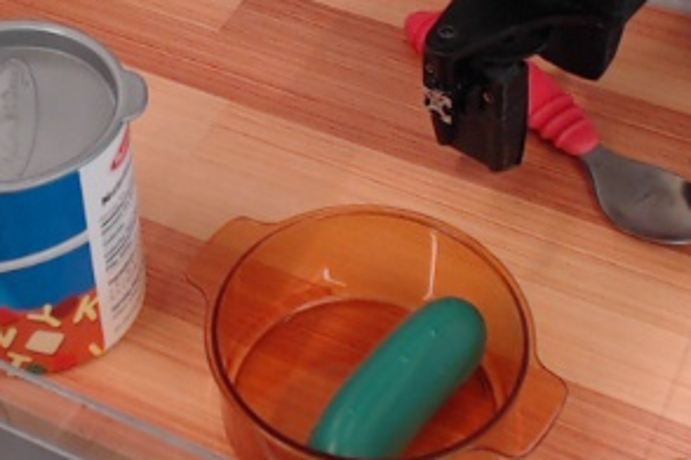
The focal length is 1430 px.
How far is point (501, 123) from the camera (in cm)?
42.0
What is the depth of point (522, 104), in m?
0.424
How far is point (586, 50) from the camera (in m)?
0.471
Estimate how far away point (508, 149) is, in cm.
43.2
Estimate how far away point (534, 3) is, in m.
0.406
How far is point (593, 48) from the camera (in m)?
0.468
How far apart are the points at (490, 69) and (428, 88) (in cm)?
1.8
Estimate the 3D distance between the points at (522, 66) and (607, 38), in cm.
6.2
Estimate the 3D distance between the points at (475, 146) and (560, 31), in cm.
5.6
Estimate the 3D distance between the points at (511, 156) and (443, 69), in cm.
4.6
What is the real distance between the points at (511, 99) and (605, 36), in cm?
6.4
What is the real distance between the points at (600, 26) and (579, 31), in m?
0.009
